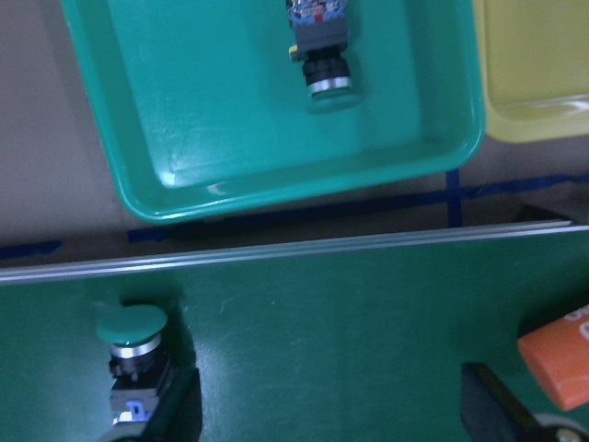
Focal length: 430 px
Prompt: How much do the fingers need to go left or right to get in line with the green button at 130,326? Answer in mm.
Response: Left: 111 millimeters.

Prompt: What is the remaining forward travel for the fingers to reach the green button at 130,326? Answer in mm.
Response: 94 millimeters.

